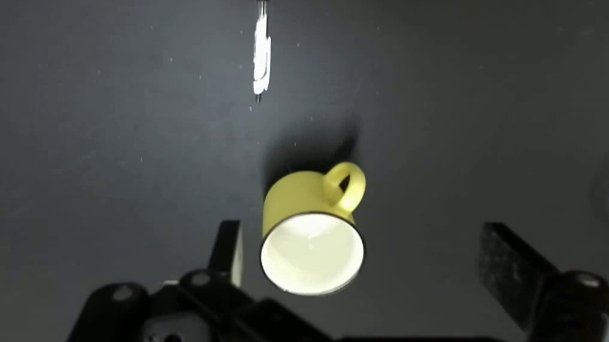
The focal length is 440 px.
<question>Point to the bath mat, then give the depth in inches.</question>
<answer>no bath mat in this image</answer>
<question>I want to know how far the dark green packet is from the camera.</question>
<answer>dark green packet not found</answer>
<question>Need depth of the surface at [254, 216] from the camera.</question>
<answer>18.5 in</answer>
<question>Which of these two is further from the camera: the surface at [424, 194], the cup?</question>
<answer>the surface at [424, 194]</answer>
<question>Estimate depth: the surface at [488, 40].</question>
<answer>15.9 in</answer>
